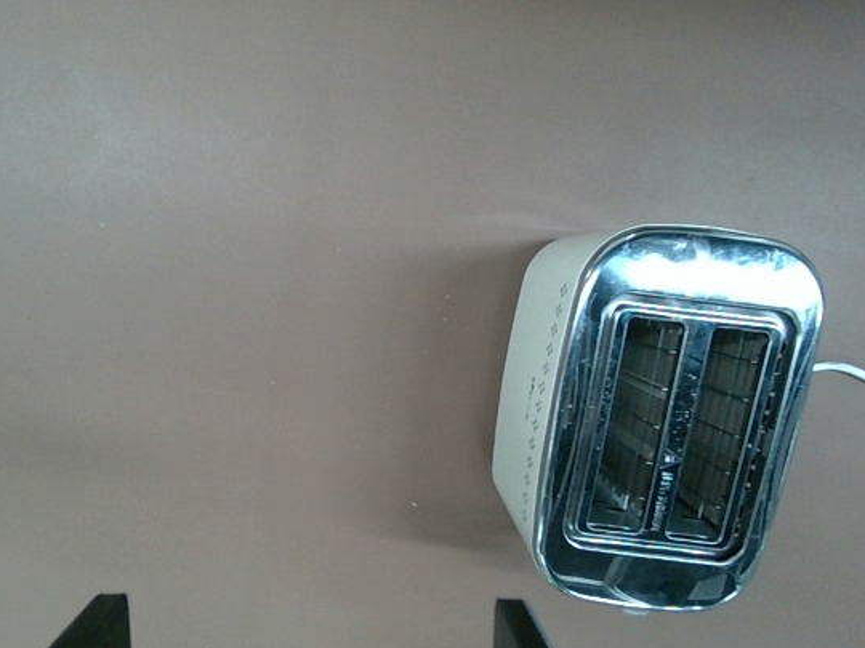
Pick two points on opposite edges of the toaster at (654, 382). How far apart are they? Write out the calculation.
Real size: about 24.5 cm
Endpoints: (611, 602), (686, 227)
Size in pixels = sqrt((686 - 611)^2 + (602 - 227)^2) = 382 px
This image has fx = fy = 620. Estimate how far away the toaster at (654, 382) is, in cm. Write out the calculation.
Distance = focal length * real size / size in pixels = 620 * 24.5 / 382 = 39.8 cm
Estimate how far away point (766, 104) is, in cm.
51.6
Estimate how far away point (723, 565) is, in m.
0.40
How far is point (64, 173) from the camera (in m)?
0.54
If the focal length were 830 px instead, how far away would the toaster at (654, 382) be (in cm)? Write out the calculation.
Distance = focal length * real size / size in pixels = 830 * 24.5 / 382 = 53.2 cm
